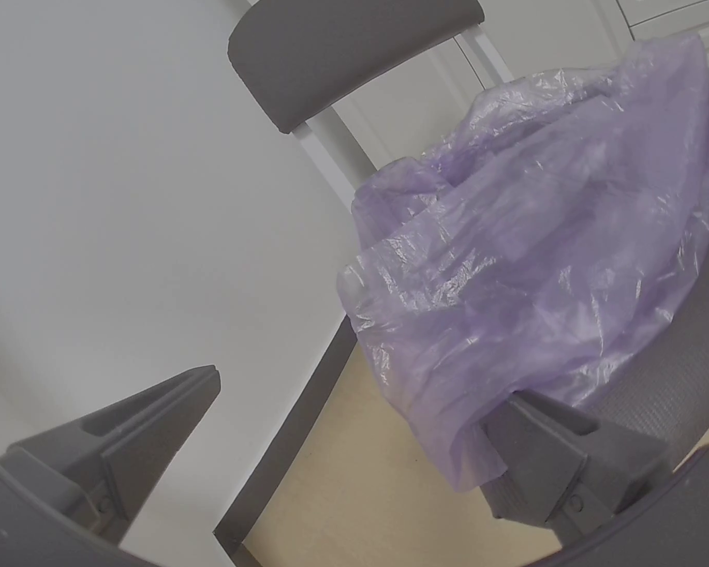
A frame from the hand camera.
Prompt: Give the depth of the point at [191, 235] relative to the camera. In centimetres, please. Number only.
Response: 55.6

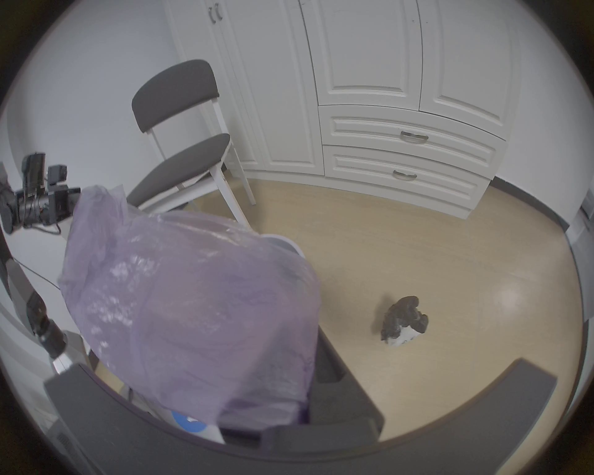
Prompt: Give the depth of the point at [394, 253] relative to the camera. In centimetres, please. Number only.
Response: 57.0

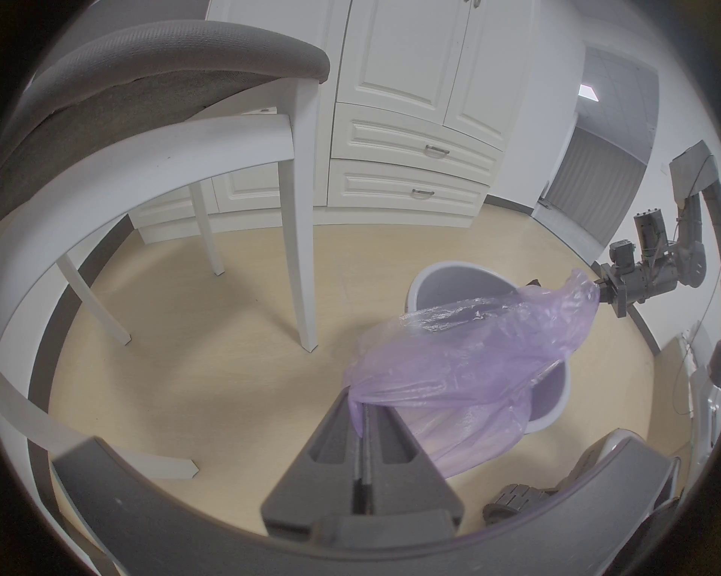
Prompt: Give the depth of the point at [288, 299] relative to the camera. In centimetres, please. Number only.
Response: 47.2

